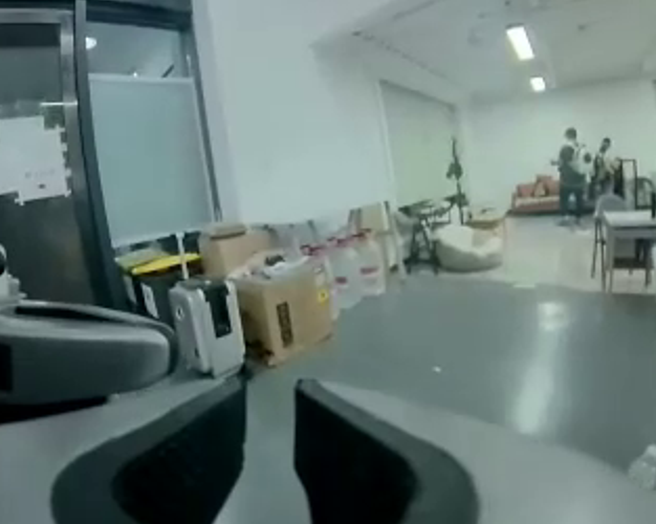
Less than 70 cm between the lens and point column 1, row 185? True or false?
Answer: False.
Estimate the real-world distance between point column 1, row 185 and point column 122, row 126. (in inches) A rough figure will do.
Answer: About 37 in.
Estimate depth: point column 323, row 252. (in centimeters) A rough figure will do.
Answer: About 233 cm.
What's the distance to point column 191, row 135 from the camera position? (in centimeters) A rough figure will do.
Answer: About 225 cm.
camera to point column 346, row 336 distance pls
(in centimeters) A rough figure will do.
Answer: About 201 cm.
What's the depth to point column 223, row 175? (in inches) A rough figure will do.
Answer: About 91 in.
